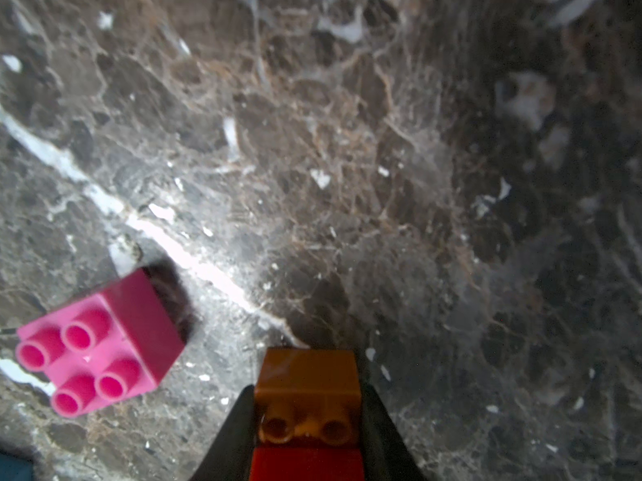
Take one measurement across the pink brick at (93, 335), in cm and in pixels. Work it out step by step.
Real size: about 3.0 cm
Edges: (76, 301), (125, 399)
Apparent size = sqrt((125 - 76)^2 + (399 - 301)^2) = 110 px
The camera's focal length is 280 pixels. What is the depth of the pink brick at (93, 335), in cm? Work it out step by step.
Depth = focal length * real size / apparent size = 280 * 3.0 / 110 = 7.6 cm
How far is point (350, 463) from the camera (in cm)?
7.8
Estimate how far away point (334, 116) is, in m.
0.079
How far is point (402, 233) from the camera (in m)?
0.087
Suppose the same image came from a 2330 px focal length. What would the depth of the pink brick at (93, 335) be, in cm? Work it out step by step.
Depth = focal length * real size / apparent size = 2330 * 3.0 / 110 = 63.5 cm
